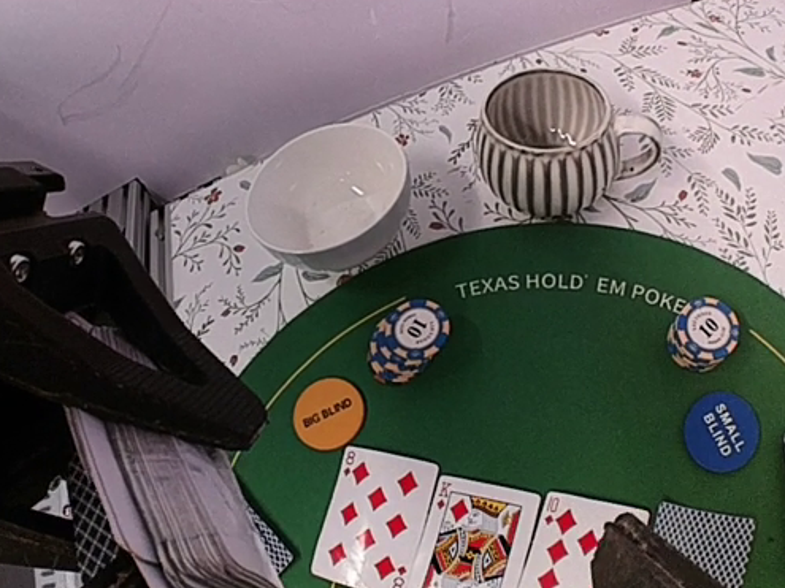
the striped cup side relative to gripper (left/right) - right
fingertip plane to the white bowl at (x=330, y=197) - 33 cm
wrist-cam vertical offset from the gripper axis to the striped cup - up 2 cm
end effector lateral offset to the white bowl - left 4 cm
fingertips to the striped cup along approach axis - 33 cm
